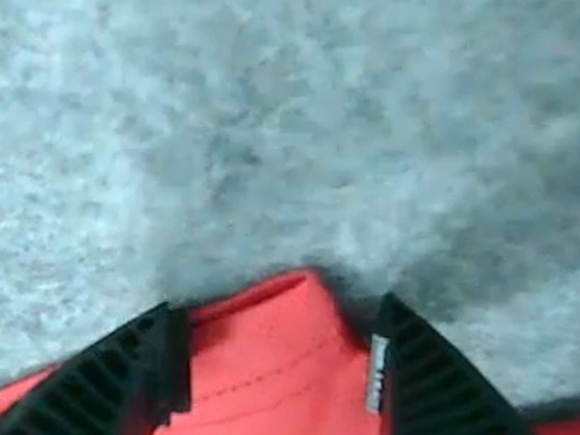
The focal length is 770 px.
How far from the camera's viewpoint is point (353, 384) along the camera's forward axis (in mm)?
156

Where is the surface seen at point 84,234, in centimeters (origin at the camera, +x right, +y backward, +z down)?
(-3.4, -12.5, 0.3)

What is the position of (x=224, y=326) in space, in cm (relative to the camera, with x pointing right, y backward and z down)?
(-1.2, -14.1, 2.0)

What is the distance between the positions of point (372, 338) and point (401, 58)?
6.2 centimetres

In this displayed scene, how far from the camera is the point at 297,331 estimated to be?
0.14m

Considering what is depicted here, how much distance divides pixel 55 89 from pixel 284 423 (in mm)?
87

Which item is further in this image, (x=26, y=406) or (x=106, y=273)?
(x=106, y=273)

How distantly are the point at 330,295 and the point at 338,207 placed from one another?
2.1 centimetres

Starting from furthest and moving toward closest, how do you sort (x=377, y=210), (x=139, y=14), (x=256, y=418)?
1. (x=256, y=418)
2. (x=377, y=210)
3. (x=139, y=14)

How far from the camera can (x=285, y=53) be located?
0.10m

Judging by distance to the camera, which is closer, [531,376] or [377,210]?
[377,210]

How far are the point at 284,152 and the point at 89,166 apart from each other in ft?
0.10

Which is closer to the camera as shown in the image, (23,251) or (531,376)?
(23,251)

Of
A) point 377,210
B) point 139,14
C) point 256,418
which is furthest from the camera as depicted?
point 256,418

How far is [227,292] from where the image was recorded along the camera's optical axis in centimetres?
13.7

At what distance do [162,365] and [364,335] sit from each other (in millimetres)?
45

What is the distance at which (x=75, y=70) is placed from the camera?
0.10 metres

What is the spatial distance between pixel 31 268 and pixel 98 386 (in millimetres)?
30

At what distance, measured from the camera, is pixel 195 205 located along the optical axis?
12.2 centimetres

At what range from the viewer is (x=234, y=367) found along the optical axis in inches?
5.83

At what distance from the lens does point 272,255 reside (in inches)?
5.16

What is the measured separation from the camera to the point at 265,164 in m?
0.12

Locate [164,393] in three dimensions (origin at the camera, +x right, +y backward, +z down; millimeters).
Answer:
(-20, -120, 27)
